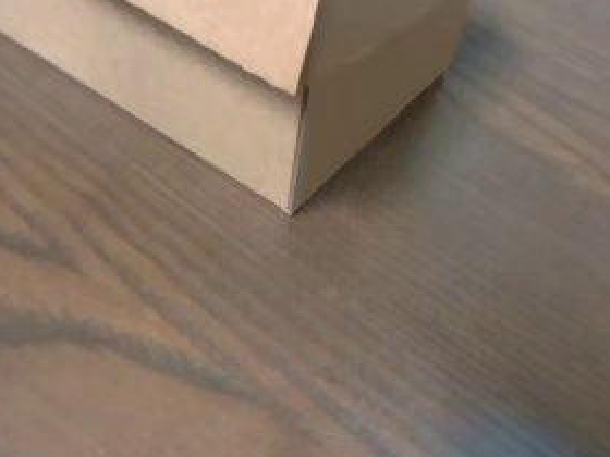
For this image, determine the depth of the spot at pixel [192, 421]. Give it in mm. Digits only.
224
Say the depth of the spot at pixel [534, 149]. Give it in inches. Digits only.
13.0
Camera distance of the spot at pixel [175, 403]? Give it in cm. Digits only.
22.6
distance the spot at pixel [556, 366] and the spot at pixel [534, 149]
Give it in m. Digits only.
0.119
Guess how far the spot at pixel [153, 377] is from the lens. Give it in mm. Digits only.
232
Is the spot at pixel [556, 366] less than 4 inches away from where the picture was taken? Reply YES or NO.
NO
